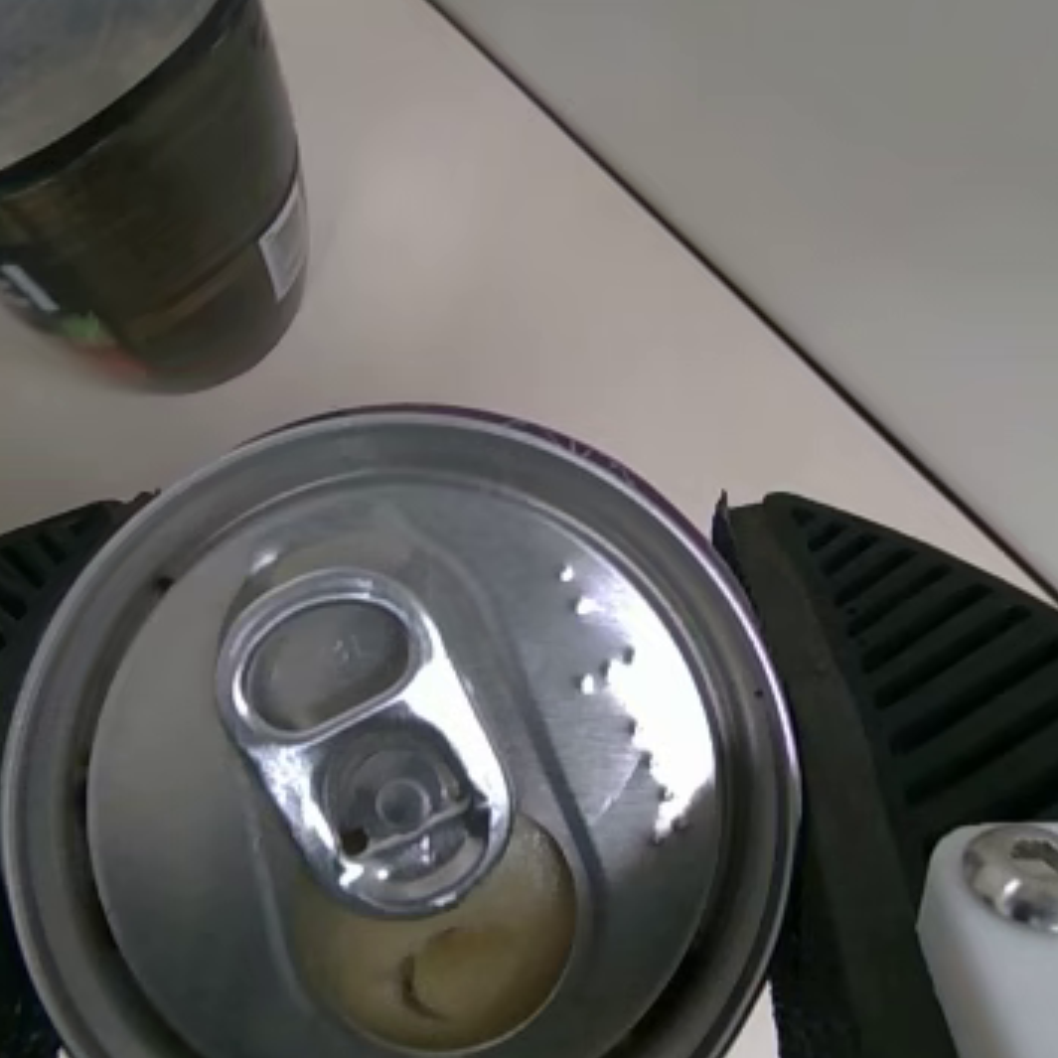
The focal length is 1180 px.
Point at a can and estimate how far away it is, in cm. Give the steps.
Pixel: (403, 770)
Opposite edges: (4, 789), (797, 789)
Apparent size = 797 - 4 = 793 px
Actual size ≈ 5.5 cm
Depth = focal length * actual size / apparent size = 1180 * 5.5 / 793 = 8.2 cm
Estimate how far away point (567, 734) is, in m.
0.084
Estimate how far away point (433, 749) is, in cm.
8.0
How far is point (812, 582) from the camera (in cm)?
10.0
